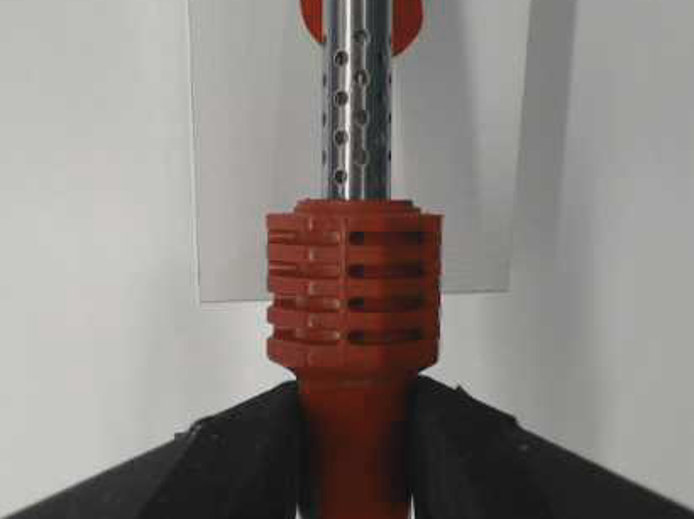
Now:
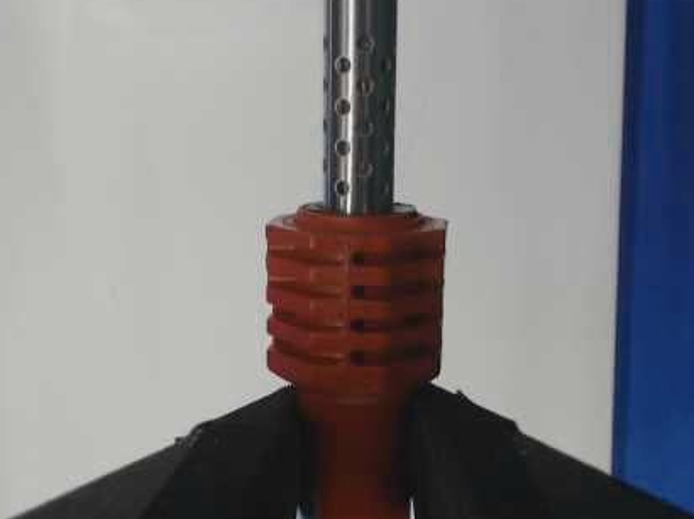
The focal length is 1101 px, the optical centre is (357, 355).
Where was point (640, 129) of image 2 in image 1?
out of view
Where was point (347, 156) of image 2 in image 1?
moved
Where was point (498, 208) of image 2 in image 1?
out of view
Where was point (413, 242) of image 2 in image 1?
moved
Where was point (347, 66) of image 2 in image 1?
moved
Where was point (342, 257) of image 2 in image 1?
moved
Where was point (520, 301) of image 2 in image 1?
out of view
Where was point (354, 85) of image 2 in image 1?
moved
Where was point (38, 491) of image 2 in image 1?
out of view
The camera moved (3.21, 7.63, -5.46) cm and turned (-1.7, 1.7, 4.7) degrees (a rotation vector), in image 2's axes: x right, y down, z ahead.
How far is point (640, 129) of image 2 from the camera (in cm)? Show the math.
Match in image 1: out of view, so can't triangulate
Estimated depth ≈ 31.9 cm
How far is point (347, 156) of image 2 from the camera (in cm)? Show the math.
Match in image 1: it moved, so can't triangulate
Estimated depth ≈ 14.8 cm
